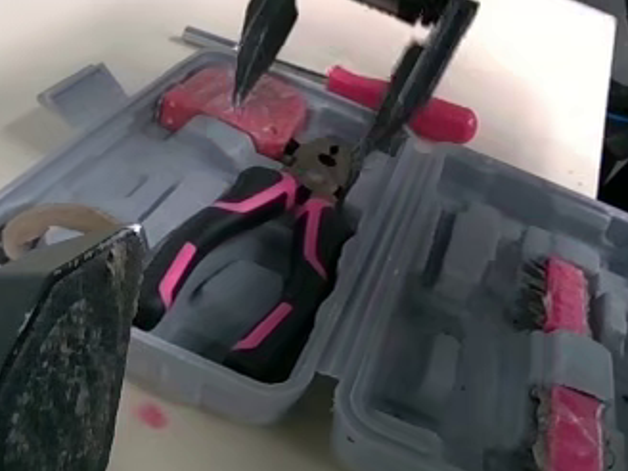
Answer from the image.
The actual distance between pixel (x=573, y=117) and the red tape measure located at (x=234, y=106) is close to 273 mm.
Pixel (x=313, y=272) is at a depth of 265 mm.
Relative to the camera, the red tape measure located at (x=234, y=106) sits at a depth of 332 mm.
The distance from the camera to pixel (x=349, y=332) is 248 mm.
Pixel (x=75, y=247) and pixel (x=180, y=217) differ in depth, and the closer of them is pixel (x=75, y=247).
